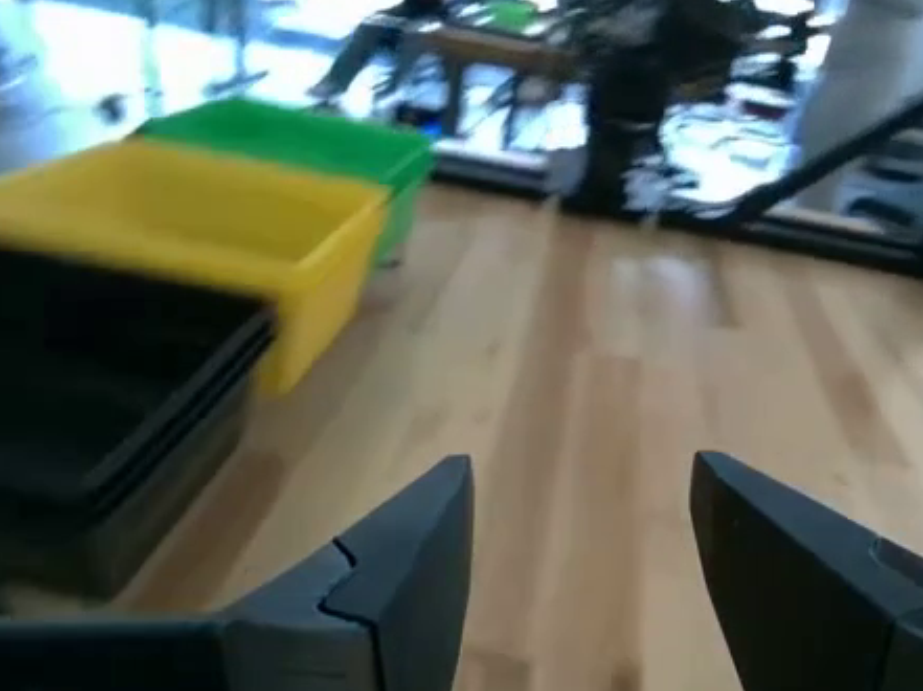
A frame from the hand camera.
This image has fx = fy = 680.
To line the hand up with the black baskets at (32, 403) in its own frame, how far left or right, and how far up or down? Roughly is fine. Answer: 0.22 m left, then 0.05 m down
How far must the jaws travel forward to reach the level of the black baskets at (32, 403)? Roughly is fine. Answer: 0.16 m
